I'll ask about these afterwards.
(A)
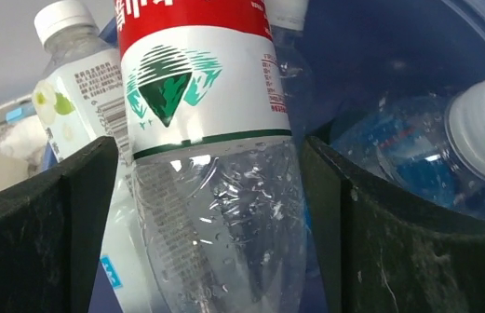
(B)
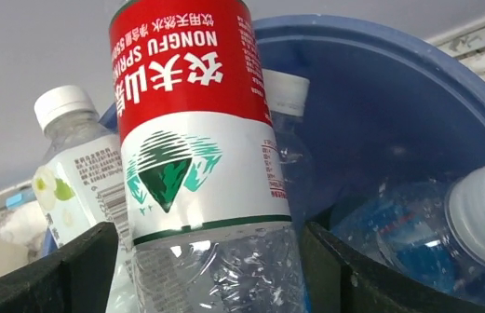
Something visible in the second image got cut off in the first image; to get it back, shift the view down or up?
up
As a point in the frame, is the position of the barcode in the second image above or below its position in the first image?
below
